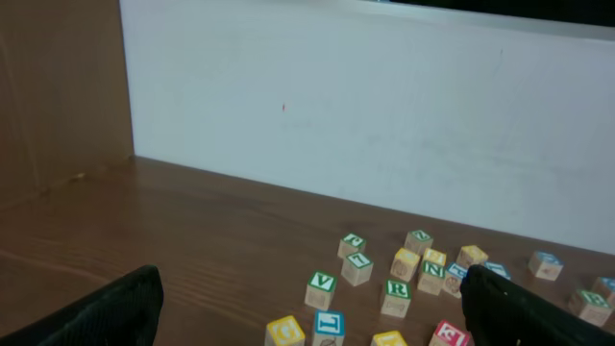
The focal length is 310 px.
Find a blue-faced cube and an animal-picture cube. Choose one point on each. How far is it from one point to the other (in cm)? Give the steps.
Blue-faced cube: pixel (545, 265), depth ≈ 48.1 cm
Animal-picture cube: pixel (357, 265), depth ≈ 41.7 cm
Offset in the image plane ≈ 30.3 cm
Depth offset = 48.1 - 41.7 = 6.4 cm
Straight-line distance = √(offset in the image plane² + depth offset²) = √(30.3² + 6.4²) = 31.0 cm
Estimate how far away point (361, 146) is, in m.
0.614
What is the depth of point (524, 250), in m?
0.561
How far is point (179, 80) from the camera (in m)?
0.646
